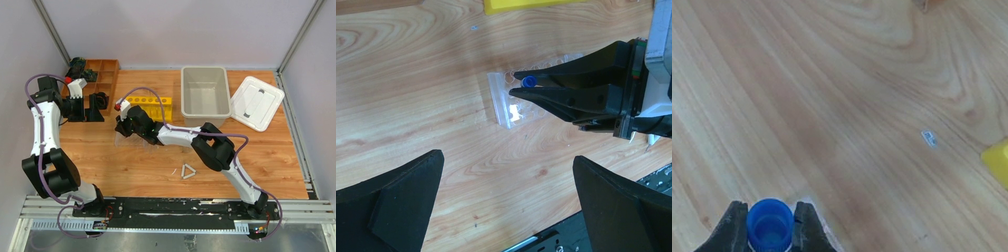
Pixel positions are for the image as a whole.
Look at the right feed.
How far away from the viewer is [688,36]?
251 millimetres

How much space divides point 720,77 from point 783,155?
55 millimetres

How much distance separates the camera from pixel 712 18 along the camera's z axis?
25.3 cm

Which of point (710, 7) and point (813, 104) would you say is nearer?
point (813, 104)

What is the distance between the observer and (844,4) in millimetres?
248

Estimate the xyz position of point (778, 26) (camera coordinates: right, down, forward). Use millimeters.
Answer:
(-32, -51, 248)

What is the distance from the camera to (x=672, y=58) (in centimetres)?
24.7

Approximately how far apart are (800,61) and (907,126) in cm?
6.1

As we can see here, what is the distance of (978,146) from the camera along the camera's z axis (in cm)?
21.5

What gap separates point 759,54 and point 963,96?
0.10 metres

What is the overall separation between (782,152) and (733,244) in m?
0.12

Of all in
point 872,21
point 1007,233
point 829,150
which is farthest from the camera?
point 872,21

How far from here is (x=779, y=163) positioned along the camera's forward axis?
8.69 inches

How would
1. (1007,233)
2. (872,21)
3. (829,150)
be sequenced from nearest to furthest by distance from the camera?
1. (1007,233)
2. (829,150)
3. (872,21)

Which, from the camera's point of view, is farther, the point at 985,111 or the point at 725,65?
the point at 725,65

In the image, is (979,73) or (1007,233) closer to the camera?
(1007,233)

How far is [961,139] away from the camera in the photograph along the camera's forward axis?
21.7cm

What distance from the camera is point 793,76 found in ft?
0.78

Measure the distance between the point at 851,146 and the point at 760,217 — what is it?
0.340 ft

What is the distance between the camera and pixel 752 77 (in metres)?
0.24

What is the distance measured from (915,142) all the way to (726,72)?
0.10m

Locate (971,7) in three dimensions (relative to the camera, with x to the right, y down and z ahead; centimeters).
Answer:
(6.2, -5.7, 24.0)

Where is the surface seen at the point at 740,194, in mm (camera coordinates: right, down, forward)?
(-46, 32, 217)
